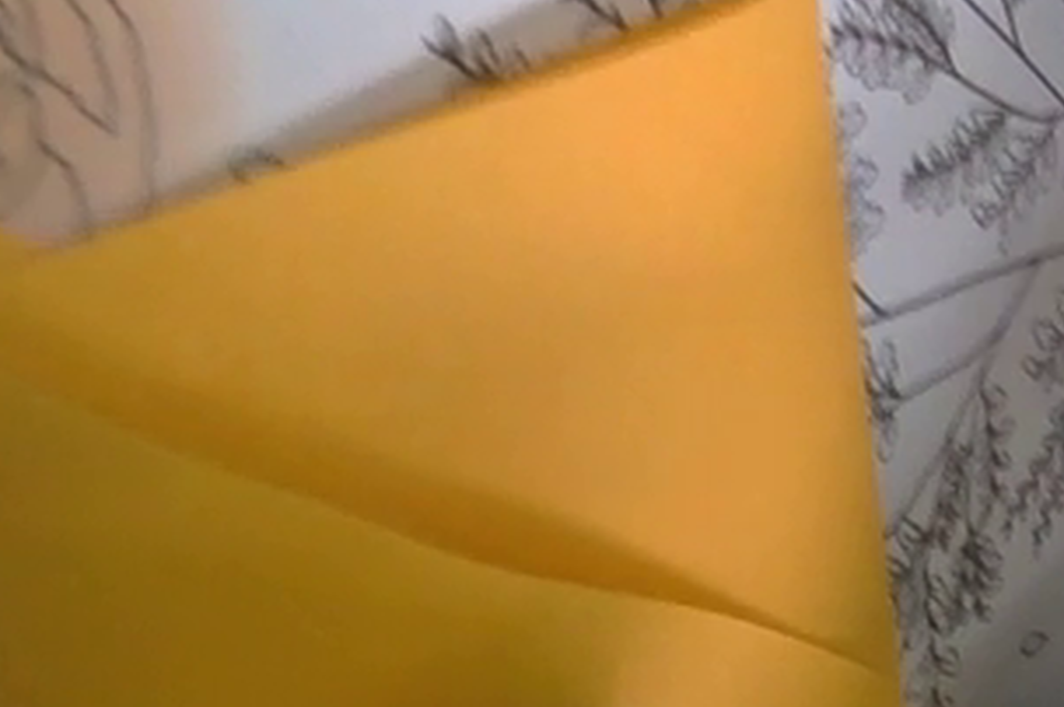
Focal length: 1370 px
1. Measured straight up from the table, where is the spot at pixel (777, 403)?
0 in
